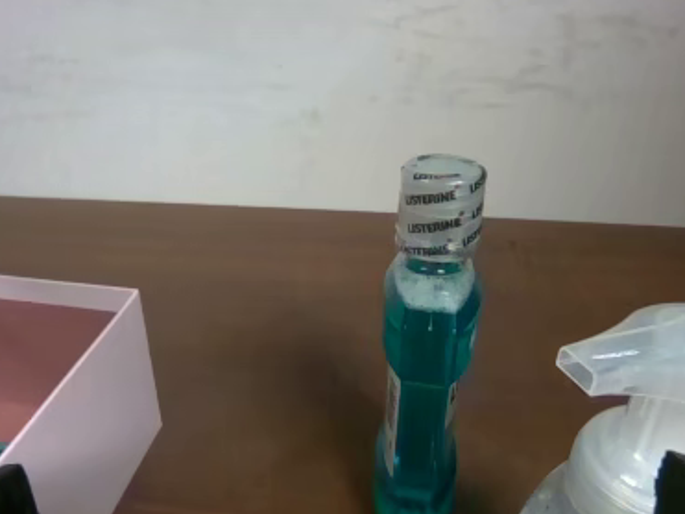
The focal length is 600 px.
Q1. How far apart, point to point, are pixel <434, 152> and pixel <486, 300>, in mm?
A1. Approximately 177 millimetres.

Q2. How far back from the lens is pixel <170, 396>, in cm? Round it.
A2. Approximately 37 centimetres.

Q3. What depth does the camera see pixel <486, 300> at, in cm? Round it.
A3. Approximately 48 centimetres.

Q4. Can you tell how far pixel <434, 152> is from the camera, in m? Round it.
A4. Approximately 0.59 metres.

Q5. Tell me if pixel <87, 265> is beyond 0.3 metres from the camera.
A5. Yes.

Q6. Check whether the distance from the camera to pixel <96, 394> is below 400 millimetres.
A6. Yes.

